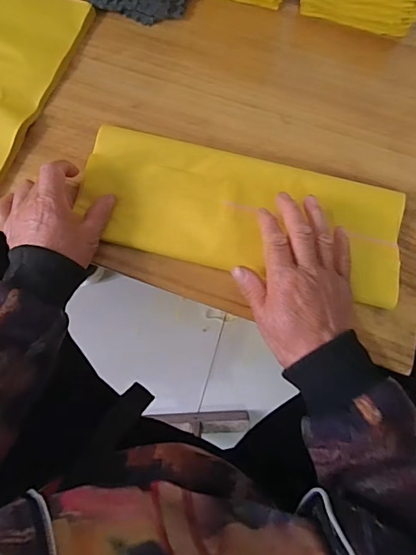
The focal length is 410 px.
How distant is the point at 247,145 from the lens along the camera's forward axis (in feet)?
1.378

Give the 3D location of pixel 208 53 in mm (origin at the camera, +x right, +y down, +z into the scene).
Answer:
(1, -256, 432)

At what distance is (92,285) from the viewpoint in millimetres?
869

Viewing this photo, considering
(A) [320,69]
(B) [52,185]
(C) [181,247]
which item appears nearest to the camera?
(B) [52,185]

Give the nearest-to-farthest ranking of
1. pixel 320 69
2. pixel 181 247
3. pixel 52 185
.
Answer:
pixel 52 185 → pixel 181 247 → pixel 320 69

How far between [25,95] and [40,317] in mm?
245

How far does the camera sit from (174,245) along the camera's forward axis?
40.1 centimetres

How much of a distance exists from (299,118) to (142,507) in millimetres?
376

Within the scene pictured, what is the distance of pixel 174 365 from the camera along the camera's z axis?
2.886 ft

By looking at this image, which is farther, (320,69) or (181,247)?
(320,69)

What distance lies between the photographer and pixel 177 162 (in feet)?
1.341

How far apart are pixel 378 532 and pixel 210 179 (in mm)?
295

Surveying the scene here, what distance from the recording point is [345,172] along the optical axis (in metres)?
0.425

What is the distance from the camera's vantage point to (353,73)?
1.456 feet

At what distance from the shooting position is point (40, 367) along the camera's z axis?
1.158 ft

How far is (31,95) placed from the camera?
416 millimetres

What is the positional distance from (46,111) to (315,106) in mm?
297

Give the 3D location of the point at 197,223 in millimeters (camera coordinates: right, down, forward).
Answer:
(-10, -55, 398)

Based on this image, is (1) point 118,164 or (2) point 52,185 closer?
(2) point 52,185

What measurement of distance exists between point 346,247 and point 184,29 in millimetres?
304

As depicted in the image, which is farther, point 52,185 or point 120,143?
point 120,143

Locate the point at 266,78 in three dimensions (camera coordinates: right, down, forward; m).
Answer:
(0.066, -0.225, 0.436)

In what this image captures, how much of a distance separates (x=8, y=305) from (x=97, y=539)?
6.57 inches
